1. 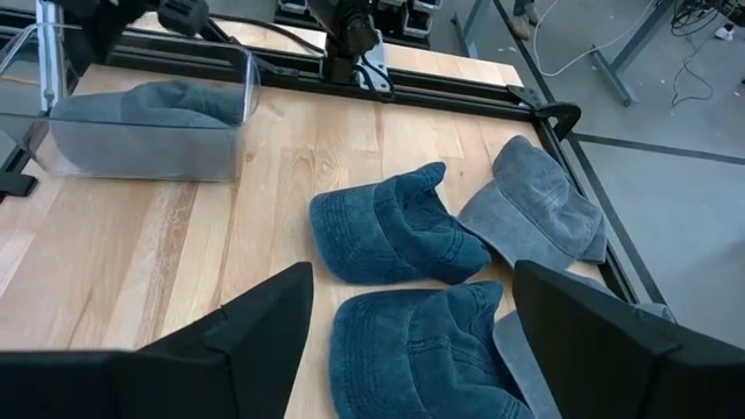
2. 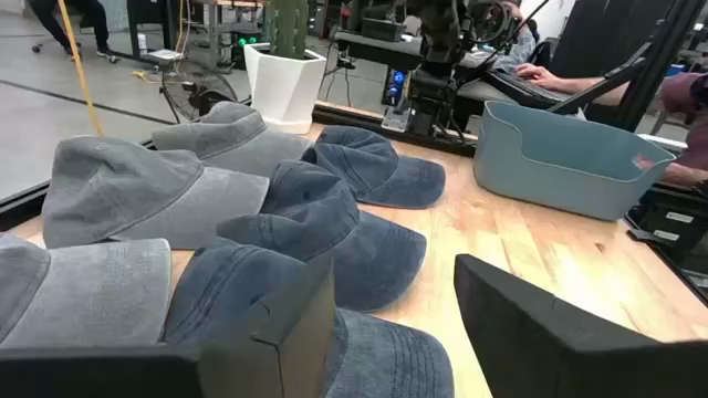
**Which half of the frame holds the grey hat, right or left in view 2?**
Left.

